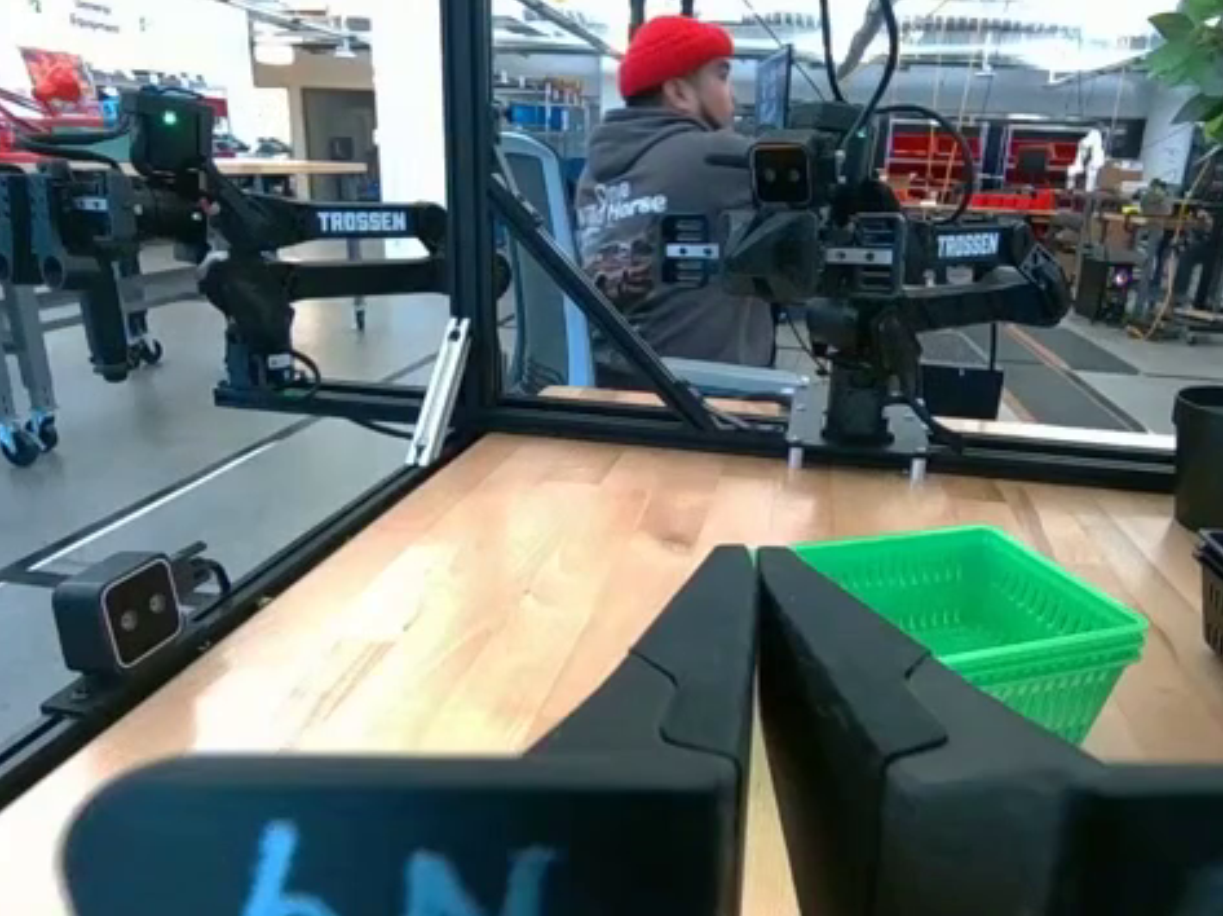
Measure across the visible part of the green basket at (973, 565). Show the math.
Real size ≈ 12.6 cm
Opposite edges: (875, 539), (1113, 685)
Size in the image = √((1113 − 875)² + (685 − 539)²) = 279 px
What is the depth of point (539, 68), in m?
4.38
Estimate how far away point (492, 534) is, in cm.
59.7
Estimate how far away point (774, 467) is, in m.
0.76
